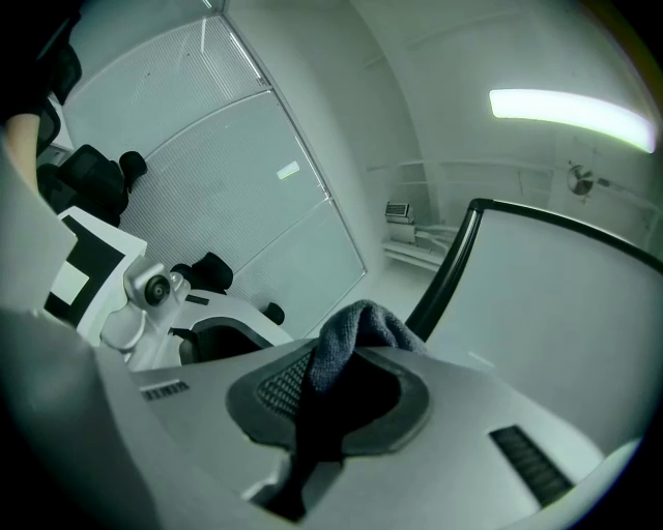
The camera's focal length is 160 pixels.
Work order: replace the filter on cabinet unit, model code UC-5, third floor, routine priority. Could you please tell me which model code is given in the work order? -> The model code given is UC-5.
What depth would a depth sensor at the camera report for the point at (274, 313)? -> 1.41 m.
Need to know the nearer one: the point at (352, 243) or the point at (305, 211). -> The point at (305, 211).
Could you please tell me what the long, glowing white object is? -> It is a ceiling light that is switched on.
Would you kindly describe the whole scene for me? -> This is a tilted, wide-angle view of a pale indoor room with a greenish tint. Light-coloured furniture and dark chairs stand near a wall of large panels, and a dark grey cloth is draped over a dark-framed object in the foreground. A bright light and some pipes can be seen towards the upper right.
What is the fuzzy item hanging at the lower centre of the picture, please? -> A dark grey cloth
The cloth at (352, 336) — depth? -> 0.08 m.
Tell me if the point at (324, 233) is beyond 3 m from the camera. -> No.
